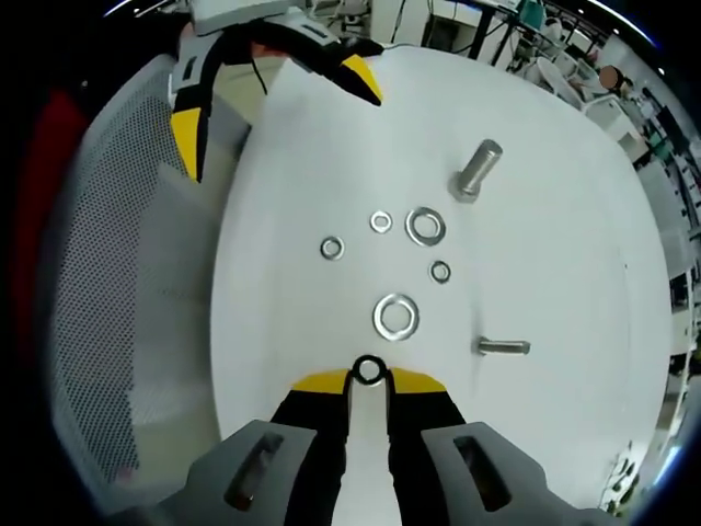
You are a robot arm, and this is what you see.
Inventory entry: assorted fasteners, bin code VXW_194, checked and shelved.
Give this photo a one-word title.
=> Hardware
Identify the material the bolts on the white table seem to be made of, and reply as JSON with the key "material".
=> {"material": "metal"}
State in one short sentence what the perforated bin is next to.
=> The perforated bin is next to the white table.
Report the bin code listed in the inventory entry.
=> VXW_194
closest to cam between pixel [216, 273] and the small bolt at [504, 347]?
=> the small bolt at [504, 347]
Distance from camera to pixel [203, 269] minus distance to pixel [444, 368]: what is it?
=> approx. 25 millimeters
